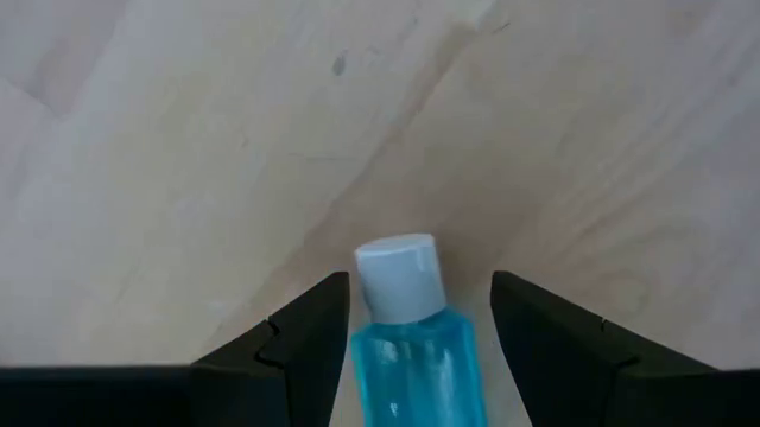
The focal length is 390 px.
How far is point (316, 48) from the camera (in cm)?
11.5
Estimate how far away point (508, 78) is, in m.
0.111
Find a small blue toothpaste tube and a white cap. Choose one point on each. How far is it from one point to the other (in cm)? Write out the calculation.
Small blue toothpaste tube: at (413, 355), depth ≈ 10.8 cm
White cap: at (398, 275), depth ≈ 10.6 cm
Difference across the image ≈ 2.3 cm
Depth difference = 10.8 - 10.6 = 0.2 cm
Distance = sqrt(difference across the image^2 + depth difference^2) = sqrt(2.3^2 + 0.2^2) = 2.3 cm
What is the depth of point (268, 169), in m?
0.122
